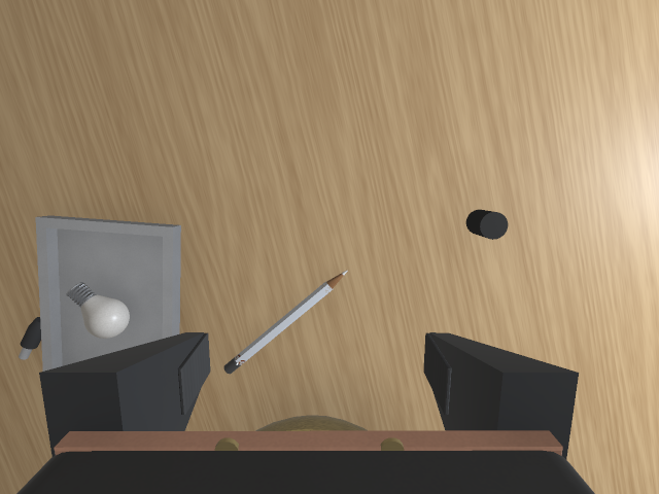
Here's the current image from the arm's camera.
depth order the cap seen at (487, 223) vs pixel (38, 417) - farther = pixel (38, 417)
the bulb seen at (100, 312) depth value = 23.0 centimetres
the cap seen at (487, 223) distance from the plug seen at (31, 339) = 29.6 centimetres
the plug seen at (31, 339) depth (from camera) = 25.0 centimetres
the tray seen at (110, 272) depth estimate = 24.9 centimetres
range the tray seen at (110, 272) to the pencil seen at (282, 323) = 11.7 centimetres
